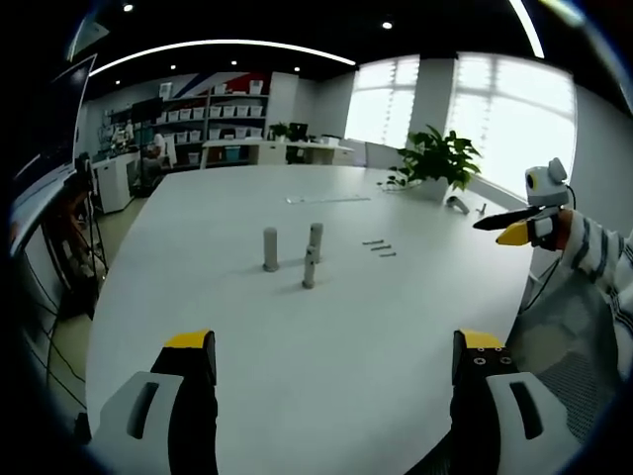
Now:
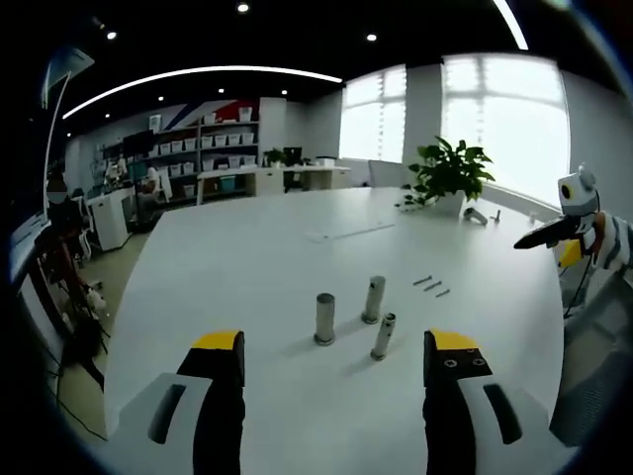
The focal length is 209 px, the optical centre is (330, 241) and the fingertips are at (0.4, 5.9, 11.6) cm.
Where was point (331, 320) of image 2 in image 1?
[275, 253]
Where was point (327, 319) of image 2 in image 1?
[273, 252]
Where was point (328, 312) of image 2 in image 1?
[273, 245]
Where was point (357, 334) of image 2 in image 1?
[296, 268]
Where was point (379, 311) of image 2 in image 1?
[319, 254]
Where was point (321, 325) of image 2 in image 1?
[269, 257]
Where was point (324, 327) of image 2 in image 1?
[271, 258]
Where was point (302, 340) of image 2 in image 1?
[254, 267]
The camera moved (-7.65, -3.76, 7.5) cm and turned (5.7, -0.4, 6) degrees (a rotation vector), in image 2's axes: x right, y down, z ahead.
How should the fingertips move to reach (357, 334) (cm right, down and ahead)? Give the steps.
Match in image 1: (296, 268)
Lens distortion: small
Corrected for the turn = (296, 268) rotated by (-5.7, 0.4, -6) degrees = (301, 293)
Disparity in x = 301 - 357 = -56 px
Pixels from centre = 301 - 330 = -29 px
Depth = (focal length · move right - pixels from centre · move ahead) / disparity = (209 · (-7.65) - (-29) · 7.5) / (-56) = (-1598.85 - (-217.5)) / (-56) = -1381.35 / (-56) = 24.7 cm
Right of the camera ≈ 3.5 cm
Down from the camera ≈ 11.9 cm
From the fingertips = (right, down, depth) - fingertips = (3.5, 11.9, 24.7) - (0.4, 5.9, 11.6) = (3.1, 6.0, 13.1) cm
Between the fingers? no
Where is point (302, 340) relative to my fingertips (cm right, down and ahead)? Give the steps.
Match in image 1: (254, 267)
Lens distortion: small
Corrected for the turn = (254, 267) rotated by (-5.7, 0.4, -6) degrees = (258, 296)
Disparity in x = 258 - 302 = -44 px
Pixels from centre = 258 - 330 = -72 px
Depth = (focal length · move right - pixels from centre · move ahead) / disparity = (209 · (-7.65) - (-72) · 7.5) / (-44) = (-1598.85 - (-540)) / (-44) = -1058.85 / (-44) = 24.1 cm
Right of the camera ≈ -3.5 cm
Down from the camera ≈ 12.5 cm
From the fingertips = (right, down, depth) - fingertips = (-3.5, 12.5, 24.1) - (0.4, 5.9, 11.6) = (-3.9, 6.6, 12.5) cm
Between the fingers? no
